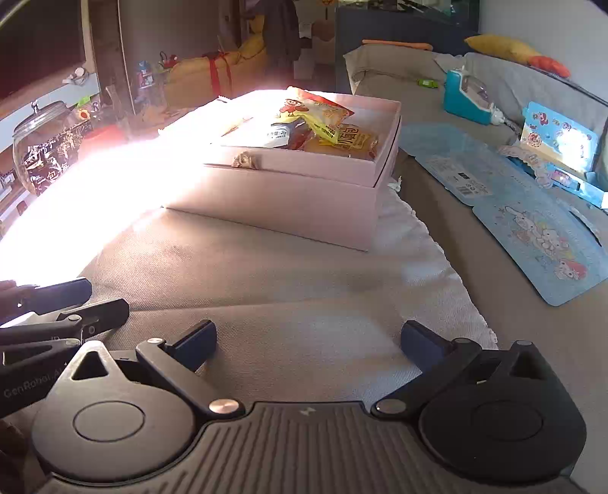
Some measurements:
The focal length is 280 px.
Question: Nearer to camera: the spot at pixel 425,81, or the spot at pixel 166,238? Answer in JSON.
Answer: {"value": "spot at pixel 166,238"}

Question: distance from the spot at pixel 347,68 to the spot at pixel 143,236 in meters? A rough figure will do. Answer in JSON.
Answer: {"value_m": 1.7}

Question: Of the spot at pixel 287,51 and the spot at pixel 155,57, which lies nearer to the camera? Answer in JSON.
Answer: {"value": "spot at pixel 287,51"}

Question: From the camera's point of view, is the spot at pixel 328,26 more than 1m away? Answer in JSON.
Answer: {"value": true}

Question: Depth estimate for the spot at pixel 143,236, please. Give it in meters. A rough figure will do. Answer in JSON.
Answer: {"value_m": 0.2}

Question: The spot at pixel 347,68 — depth in meters? A rough figure will do. Answer in JSON.
Answer: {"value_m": 1.4}

Question: I'm wondering how far the spot at pixel 328,26 is from the spot at pixel 287,51. Give it in meters. A rough figure will do. Answer in JSON.
Answer: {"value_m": 1.3}

